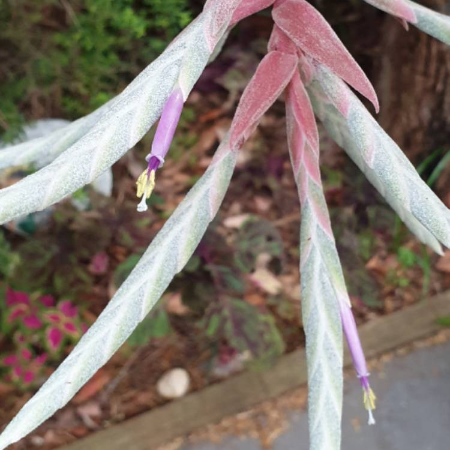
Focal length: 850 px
**Question:** Would you say the surface at (224, 158) is behind the white stone, depth-wise, from the camera's view?
A: No
B: Yes
**Answer:** A

**Question:** How far away from the viewer does the surface at (263, 159) sit?
A: 245.2 centimetres
B: 136.4 centimetres
C: 441.0 centimetres
D: 75.8 centimetres
**Answer:** B

**Question:** how far apart the surface at (263, 159) and the white stone located at (173, 383)
A: 39.3 centimetres
B: 4.2 centimetres
C: 8.9 centimetres
D: 18.7 centimetres
**Answer:** A

**Question:** how far the surface at (224, 158) from the surface at (239, 128)
A: 3.3 centimetres
B: 6.8 centimetres
**Answer:** A

**Question:** Quick one: depth of the surface at (239, 128)?
A: 69.5 centimetres
B: 33.6 centimetres
**Answer:** A

